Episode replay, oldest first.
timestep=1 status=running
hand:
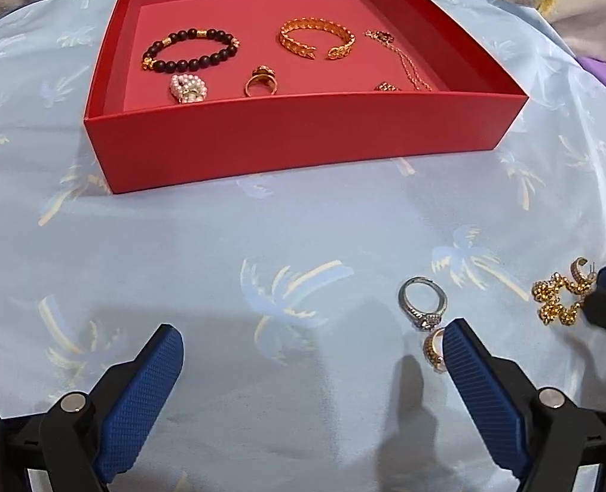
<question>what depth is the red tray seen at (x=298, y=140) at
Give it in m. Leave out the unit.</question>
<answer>0.166</answer>
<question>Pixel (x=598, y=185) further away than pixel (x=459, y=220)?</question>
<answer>yep</answer>
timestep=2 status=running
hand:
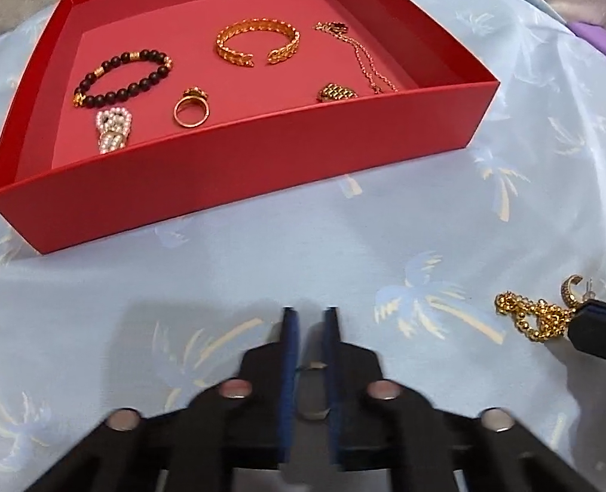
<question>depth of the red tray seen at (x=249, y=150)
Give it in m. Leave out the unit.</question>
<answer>0.138</answer>
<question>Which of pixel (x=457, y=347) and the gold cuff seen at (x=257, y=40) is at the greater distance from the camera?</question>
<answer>gold cuff seen at (x=257, y=40)</answer>
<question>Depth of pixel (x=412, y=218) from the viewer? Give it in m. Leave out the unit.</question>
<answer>0.161</answer>
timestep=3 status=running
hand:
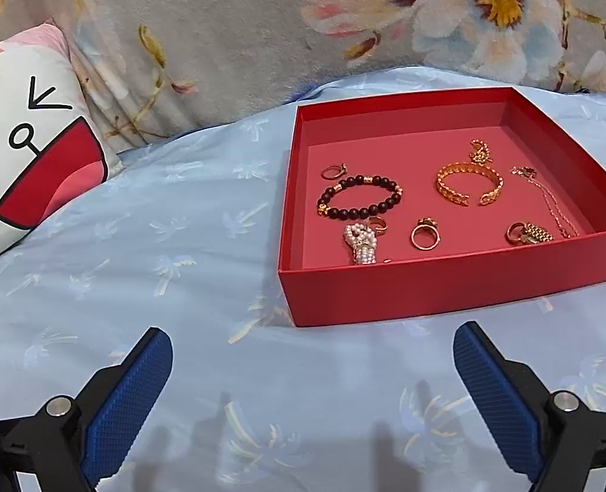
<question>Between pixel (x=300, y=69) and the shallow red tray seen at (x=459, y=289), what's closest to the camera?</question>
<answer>shallow red tray seen at (x=459, y=289)</answer>
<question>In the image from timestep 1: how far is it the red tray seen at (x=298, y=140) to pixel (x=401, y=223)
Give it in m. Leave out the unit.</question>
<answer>0.063</answer>
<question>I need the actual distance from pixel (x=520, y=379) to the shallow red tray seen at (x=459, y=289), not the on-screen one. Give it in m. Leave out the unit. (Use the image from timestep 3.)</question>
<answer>0.123</answer>
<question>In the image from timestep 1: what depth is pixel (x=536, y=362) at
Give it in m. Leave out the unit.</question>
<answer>0.131</answer>
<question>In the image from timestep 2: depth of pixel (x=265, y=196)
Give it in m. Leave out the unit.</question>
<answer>0.166</answer>
